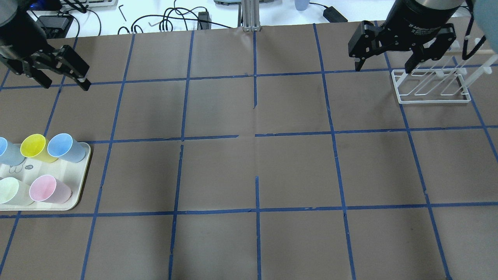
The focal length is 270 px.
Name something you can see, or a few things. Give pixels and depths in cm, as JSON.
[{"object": "cream plastic tray", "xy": [39, 205], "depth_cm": 82.1}, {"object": "pink plastic cup", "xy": [44, 188], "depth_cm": 80.2}, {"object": "black power adapter", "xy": [330, 14], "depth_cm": 116.4}, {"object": "pale green plastic cup", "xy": [13, 191], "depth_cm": 78.8}, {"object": "blue cup on desk", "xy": [300, 5], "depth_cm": 118.3}]
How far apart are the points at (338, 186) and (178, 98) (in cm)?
60.5
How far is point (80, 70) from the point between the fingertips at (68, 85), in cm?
9.5
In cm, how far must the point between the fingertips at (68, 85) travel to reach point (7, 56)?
12.5
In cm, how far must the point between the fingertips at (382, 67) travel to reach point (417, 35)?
13.2
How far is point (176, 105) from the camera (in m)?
0.948
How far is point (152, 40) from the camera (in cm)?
108.6
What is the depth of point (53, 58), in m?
0.477
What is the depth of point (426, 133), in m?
0.859
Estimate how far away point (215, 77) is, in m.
0.989
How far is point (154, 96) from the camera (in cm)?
97.2
